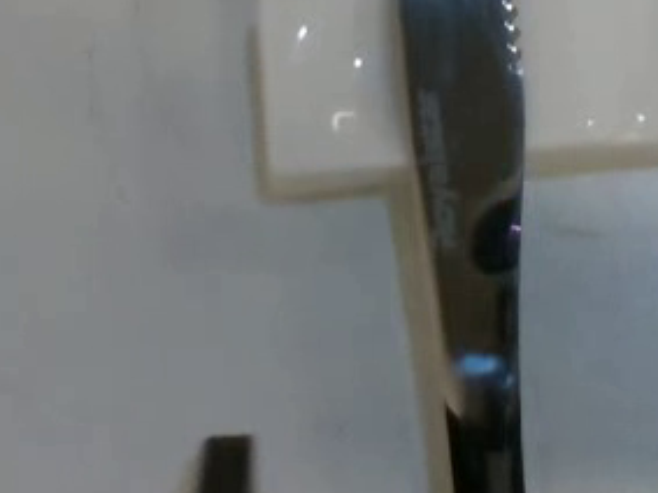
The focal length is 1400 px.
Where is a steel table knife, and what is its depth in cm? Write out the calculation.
Location: (456, 5)
Endpoints: (422, 195), (522, 185)
Size in pixels = √((522 − 422)² + (195 − 185)²) = 100 px
Physical size ≈ 1.5 cm
Distance = focal length × physical size / size in pixels = 1400 × 1.5 / 100 = 21.0 cm
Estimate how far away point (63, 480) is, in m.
0.234
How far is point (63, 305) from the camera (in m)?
0.236
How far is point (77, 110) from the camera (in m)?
0.239
